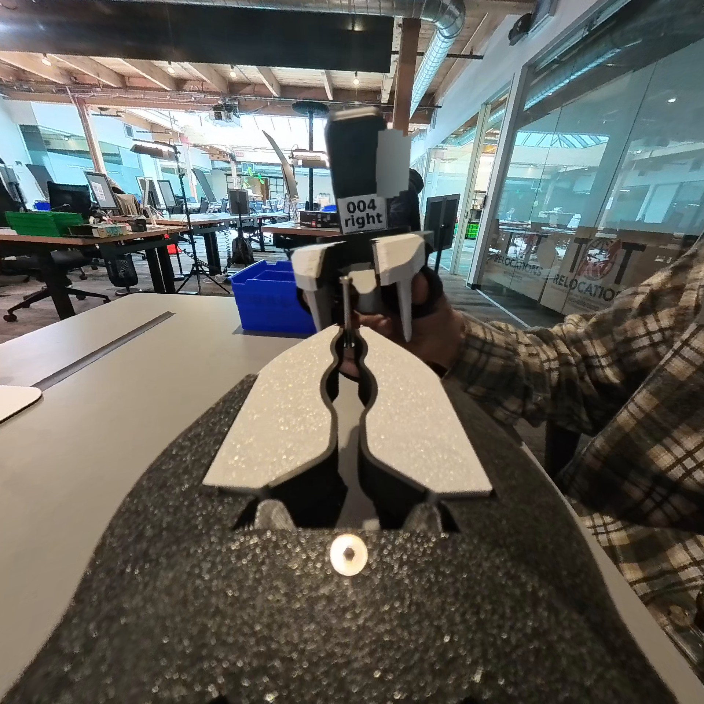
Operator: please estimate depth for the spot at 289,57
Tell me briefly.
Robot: Its depth is about 3.29 metres.
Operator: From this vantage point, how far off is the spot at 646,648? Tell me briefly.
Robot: Around 0.17 metres.
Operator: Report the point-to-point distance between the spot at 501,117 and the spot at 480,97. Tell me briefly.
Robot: Looks like 0.56 metres.
